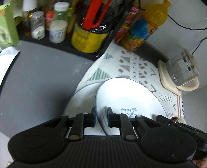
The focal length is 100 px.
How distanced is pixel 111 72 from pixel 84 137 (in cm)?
26.0

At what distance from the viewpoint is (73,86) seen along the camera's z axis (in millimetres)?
249

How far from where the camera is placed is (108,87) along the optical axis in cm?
18.3

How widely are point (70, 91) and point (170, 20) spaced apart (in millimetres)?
488

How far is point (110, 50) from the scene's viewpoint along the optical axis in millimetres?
341

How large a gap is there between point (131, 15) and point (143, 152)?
0.37m

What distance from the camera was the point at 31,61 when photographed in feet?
0.72

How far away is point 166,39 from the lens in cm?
36.2

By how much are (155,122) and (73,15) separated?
0.30m

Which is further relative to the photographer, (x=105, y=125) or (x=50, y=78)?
(x=50, y=78)

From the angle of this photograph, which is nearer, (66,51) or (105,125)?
(105,125)

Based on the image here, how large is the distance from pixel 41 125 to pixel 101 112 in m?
0.09

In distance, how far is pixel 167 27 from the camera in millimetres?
304

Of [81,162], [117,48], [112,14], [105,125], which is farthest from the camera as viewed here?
[117,48]

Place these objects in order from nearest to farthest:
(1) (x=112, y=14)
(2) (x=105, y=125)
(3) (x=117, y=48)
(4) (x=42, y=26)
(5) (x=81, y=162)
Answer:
(5) (x=81, y=162), (2) (x=105, y=125), (1) (x=112, y=14), (4) (x=42, y=26), (3) (x=117, y=48)

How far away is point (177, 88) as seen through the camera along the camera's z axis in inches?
16.77

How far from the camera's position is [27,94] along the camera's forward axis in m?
0.19

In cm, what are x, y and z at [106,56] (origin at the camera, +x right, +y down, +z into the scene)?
(1.3, -10.5, 32.5)

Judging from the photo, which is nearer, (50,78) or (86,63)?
(50,78)

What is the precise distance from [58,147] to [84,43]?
245mm

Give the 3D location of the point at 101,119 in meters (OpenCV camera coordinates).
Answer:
(-0.001, 0.049, 0.136)

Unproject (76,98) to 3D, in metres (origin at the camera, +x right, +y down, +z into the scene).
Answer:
(-0.056, 0.026, 0.198)

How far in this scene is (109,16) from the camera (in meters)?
0.19
